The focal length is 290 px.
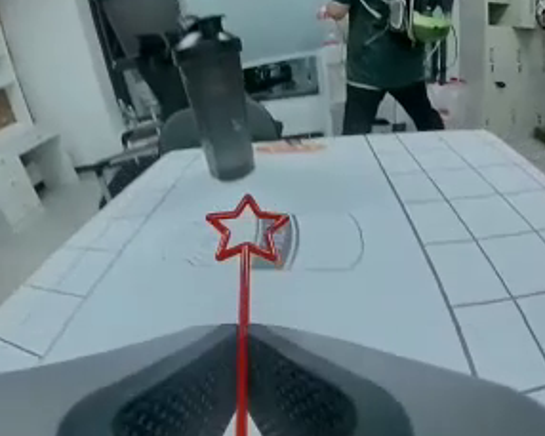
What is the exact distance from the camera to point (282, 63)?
2660 mm

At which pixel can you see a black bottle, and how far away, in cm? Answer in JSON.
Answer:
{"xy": [216, 118], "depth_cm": 35.7}

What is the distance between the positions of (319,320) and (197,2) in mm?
3081

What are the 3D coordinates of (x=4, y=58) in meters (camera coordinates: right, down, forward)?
(-2.796, -1.610, 1.982)

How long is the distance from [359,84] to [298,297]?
150.1cm

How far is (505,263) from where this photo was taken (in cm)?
20.5

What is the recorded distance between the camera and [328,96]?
7.022 feet

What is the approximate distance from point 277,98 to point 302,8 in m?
0.92

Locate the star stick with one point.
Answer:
(244, 315)

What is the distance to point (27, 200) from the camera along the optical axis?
2124 mm

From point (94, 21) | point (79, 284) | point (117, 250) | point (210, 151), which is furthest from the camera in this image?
point (94, 21)

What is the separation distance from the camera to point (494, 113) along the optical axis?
6.583 ft

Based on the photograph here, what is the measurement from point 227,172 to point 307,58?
8.926ft

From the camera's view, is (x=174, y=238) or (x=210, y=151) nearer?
(x=174, y=238)

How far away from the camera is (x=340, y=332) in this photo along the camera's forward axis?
190 mm

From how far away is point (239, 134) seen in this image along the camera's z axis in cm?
37.6

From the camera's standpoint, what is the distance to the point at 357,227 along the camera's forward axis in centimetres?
27.9

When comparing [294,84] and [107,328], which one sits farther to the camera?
[294,84]

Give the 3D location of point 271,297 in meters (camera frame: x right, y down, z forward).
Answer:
(0.000, 0.063, 0.224)
